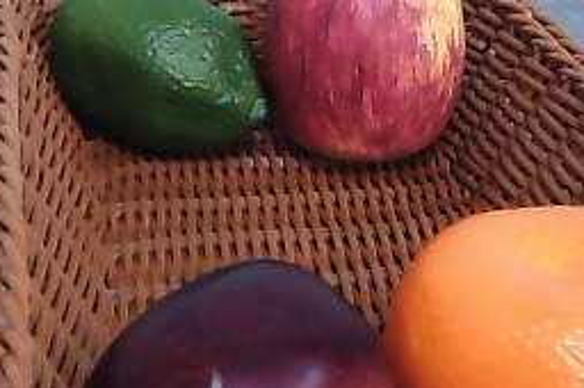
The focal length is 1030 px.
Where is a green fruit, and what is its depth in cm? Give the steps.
Pixel: (153, 62)
Opposite edges: (55, 17), (261, 120)
Apparent size = sqrt((261 - 55)^2 + (120 - 17)^2) = 230 px
Actual size: about 8.1 cm
Distance from the camera = focal length * actual size / apparent size = 1030 * 8.1 / 230 = 36.3 cm
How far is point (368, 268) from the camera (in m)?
0.328
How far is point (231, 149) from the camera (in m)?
0.377
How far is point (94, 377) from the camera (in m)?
0.216
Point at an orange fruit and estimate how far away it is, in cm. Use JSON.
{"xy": [564, 352], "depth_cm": 21.3}
